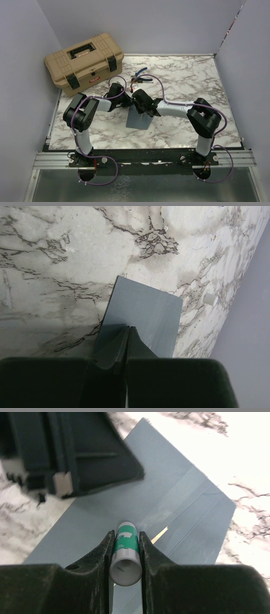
In this picture, how far from the camera is the letter at (160, 535)? No need to be exact. Reply in plain English. It's roughly 17 cm from the lens.
Camera-to-envelope at (181, 496) range? No need to be exact. Reply in plain English. The camera is 17 cm from the envelope at (181, 496).
Where along the depth axis is the surface at (128, 588), counting from the camera? No need to be exact. Reply in plain English. Looks like 18 cm.
Quick one: depth of the surface at (33, 456)? No need to be exact. Reply in plain English. The depth is 7 cm.
Find the distance between the surface at (28, 589) and the camera. No need to be exact. Reply in plain English. I'd say 3 cm.
What's the depth of the surface at (43, 457) in this frame? No need to be exact. Reply in plain English. 7 cm.
What's the camera depth reading for the surface at (79, 480)? No need to be exact. Reply in plain English. It's about 11 cm away.
